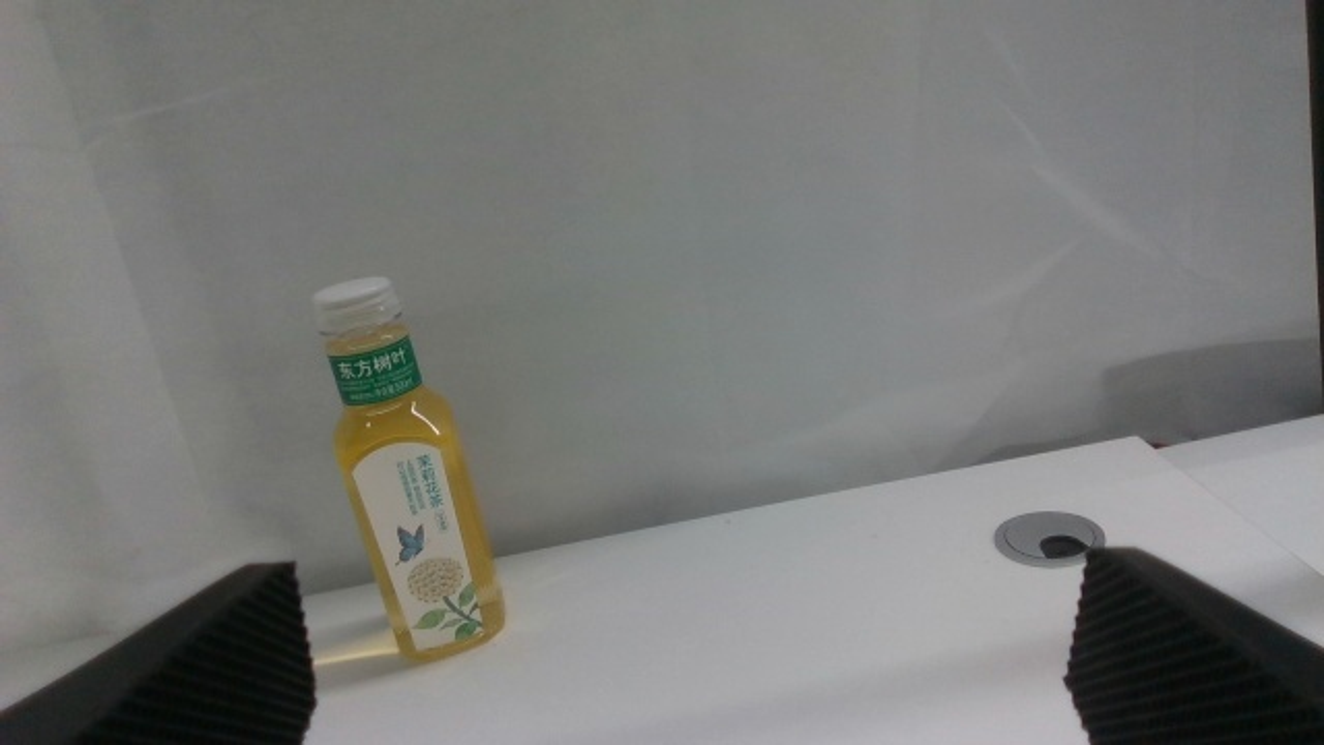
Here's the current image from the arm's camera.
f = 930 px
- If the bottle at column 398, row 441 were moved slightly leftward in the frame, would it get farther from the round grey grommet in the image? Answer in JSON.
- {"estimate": "yes"}
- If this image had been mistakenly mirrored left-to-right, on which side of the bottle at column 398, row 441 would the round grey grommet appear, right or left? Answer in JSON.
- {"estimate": "left"}
